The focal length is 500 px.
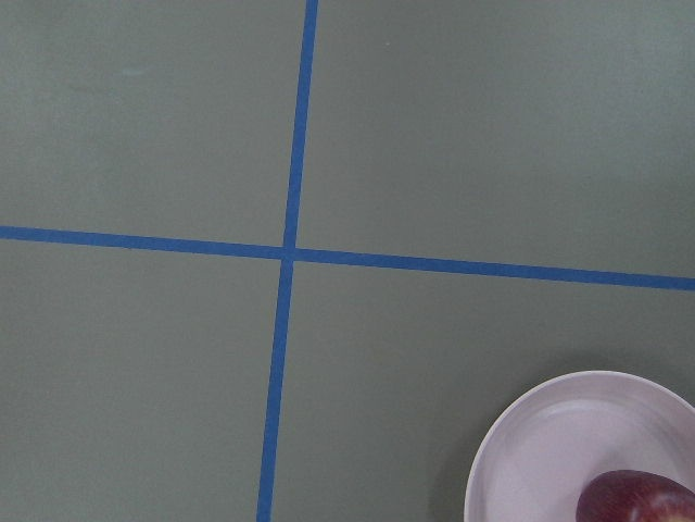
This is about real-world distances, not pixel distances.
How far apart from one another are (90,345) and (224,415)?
11.5 cm

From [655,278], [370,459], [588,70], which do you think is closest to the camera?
[370,459]

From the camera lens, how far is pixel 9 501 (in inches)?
14.27

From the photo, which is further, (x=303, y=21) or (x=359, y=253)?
(x=303, y=21)

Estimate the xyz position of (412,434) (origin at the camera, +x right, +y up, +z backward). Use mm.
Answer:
(48, -128, -376)

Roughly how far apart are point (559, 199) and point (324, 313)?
0.690ft

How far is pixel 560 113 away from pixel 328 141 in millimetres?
195

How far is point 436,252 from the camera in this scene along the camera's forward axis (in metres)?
0.398

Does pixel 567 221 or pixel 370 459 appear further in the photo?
pixel 567 221

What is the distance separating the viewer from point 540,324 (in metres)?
0.391

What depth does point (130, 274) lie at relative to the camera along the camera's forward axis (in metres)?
0.390

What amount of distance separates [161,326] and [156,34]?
244 millimetres

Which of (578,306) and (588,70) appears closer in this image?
(578,306)

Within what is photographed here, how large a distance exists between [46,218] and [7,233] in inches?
1.25

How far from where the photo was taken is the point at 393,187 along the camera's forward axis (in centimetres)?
40.5

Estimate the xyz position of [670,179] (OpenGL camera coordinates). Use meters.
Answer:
(0.264, 0.068, -0.411)

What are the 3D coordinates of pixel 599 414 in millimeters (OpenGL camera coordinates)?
(188, -113, -374)

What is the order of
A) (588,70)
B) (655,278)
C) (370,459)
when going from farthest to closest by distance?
(588,70) → (655,278) → (370,459)

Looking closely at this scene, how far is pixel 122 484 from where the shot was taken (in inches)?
14.41

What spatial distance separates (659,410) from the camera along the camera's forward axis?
0.367 m

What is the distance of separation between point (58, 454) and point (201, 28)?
0.353 metres

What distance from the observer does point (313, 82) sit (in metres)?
0.418

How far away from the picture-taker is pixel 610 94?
42.2cm
